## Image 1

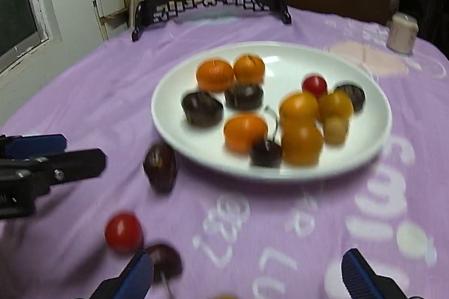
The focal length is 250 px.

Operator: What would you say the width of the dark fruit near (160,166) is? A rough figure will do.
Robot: About 27 mm
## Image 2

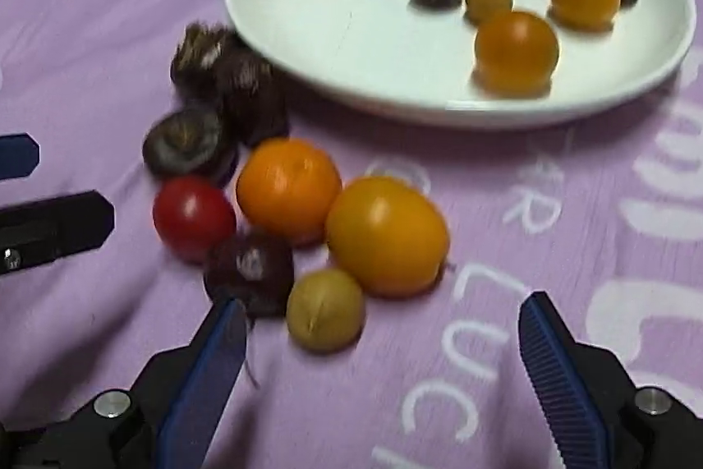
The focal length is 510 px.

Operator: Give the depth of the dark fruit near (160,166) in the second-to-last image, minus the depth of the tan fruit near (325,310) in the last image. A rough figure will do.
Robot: 45 mm
